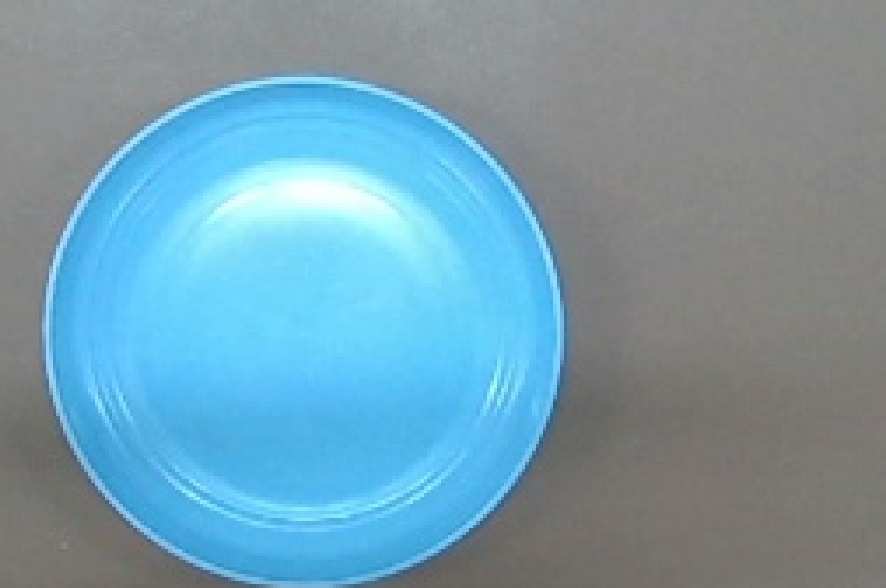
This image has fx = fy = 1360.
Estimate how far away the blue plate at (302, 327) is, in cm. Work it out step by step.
Real size ≈ 19.7 cm
Opposite edges: (47, 332), (562, 332)
Apparent size = 562 - 47 = 515 px
Distance from the camera = focal length × real size / apparent size = 1360 × 19.7 / 515 = 52.0 cm
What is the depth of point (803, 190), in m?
0.534
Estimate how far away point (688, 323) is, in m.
0.542
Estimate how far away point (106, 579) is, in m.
0.556
